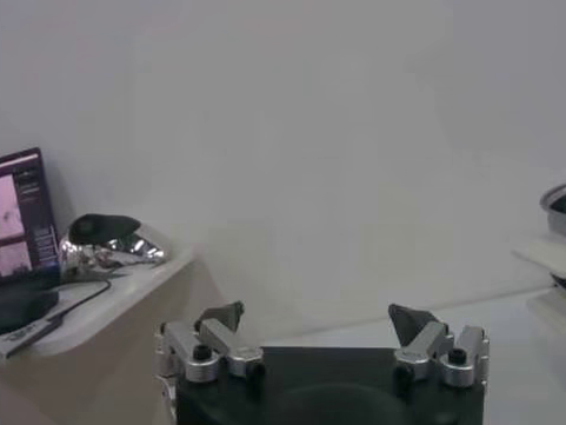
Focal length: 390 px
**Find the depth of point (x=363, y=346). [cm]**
About 64.1 cm from the camera.

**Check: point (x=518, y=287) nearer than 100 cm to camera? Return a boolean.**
true

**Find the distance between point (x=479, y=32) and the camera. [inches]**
It's about 24.3 in away.

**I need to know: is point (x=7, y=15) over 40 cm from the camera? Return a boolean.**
true

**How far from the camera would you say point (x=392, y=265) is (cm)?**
Depth: 70.2 cm.

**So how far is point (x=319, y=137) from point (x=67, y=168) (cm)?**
Around 49.3 cm, point to point.

